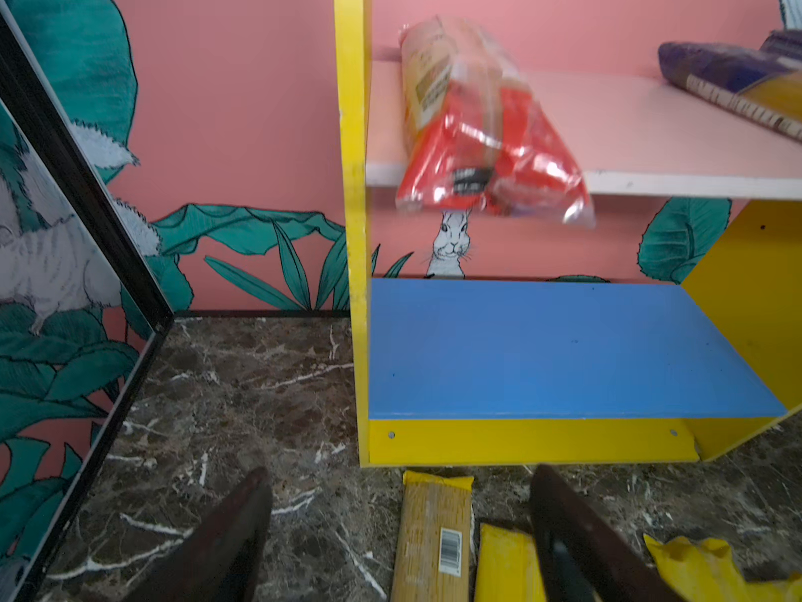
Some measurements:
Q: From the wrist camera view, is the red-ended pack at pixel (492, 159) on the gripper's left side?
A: No.
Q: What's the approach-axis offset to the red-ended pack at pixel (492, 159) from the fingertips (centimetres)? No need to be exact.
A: About 8 centimetres.
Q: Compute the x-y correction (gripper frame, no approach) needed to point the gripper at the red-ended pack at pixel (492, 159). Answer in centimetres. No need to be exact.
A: Right: 4 centimetres, up: 7 centimetres.
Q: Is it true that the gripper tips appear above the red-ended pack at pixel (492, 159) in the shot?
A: No.
